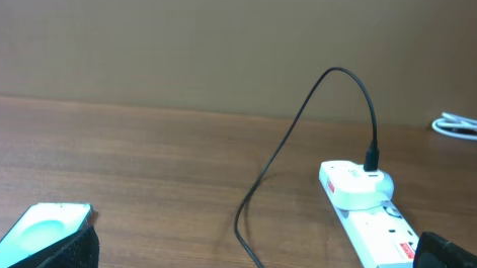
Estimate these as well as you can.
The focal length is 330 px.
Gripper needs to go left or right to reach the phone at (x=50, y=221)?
left

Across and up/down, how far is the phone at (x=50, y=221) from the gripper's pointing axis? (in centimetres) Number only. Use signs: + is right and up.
-21.6, -16.0

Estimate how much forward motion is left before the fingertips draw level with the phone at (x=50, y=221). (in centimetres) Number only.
19.3

